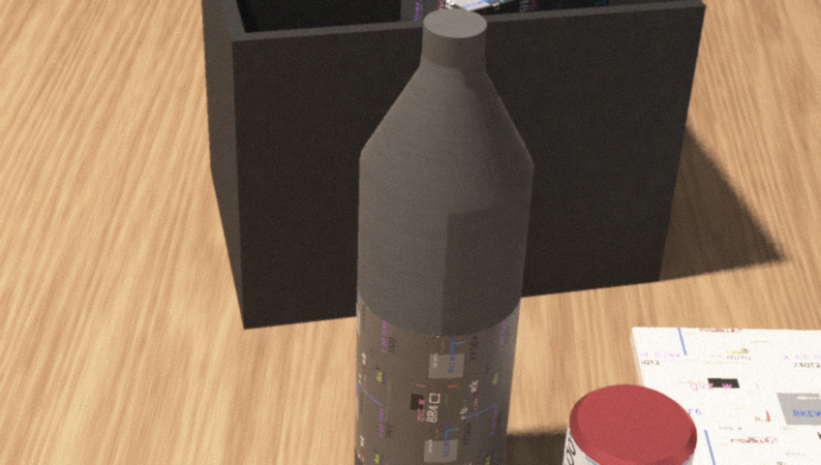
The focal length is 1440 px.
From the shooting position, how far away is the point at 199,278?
102.1cm

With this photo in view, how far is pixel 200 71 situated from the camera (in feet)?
4.14

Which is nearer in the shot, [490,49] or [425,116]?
[425,116]

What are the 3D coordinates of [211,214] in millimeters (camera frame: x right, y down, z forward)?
(-150, -14, 1085)

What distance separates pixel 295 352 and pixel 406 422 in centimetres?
20.1

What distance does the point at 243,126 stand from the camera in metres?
0.88

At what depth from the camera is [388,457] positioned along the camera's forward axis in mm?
796

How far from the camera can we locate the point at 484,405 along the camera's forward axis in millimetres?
775

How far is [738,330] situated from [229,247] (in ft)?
1.17

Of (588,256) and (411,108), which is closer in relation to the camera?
(411,108)

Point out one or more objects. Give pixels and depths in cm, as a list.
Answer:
- bottle [440, 261]: 70.8 cm

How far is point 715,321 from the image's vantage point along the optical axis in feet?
3.29

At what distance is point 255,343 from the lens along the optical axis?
37.99 inches

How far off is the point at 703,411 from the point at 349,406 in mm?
225

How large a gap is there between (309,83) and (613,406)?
279 millimetres

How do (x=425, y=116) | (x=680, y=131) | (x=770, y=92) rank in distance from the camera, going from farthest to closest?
(x=770, y=92), (x=680, y=131), (x=425, y=116)

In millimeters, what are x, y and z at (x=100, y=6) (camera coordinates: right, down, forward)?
(-292, -213, 1355)

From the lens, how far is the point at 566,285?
3.342 ft
